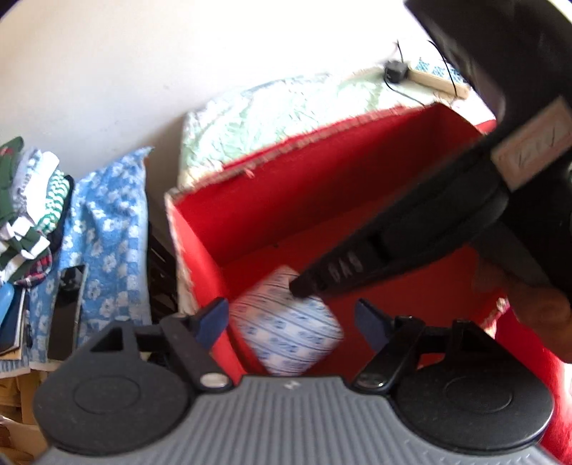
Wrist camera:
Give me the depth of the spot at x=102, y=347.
The spot at x=102, y=347 lies at roughly 67 mm from the camera.

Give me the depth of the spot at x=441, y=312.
The spot at x=441, y=312 lies at roughly 228 mm from the camera.

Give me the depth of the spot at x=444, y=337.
The spot at x=444, y=337 lies at roughly 79 mm from the camera.

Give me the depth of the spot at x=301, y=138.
The spot at x=301, y=138 lies at roughly 196 mm from the camera.

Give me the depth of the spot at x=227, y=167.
The spot at x=227, y=167 lies at roughly 186 mm from the camera.

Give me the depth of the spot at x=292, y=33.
The spot at x=292, y=33 lies at roughly 411 mm from the camera.

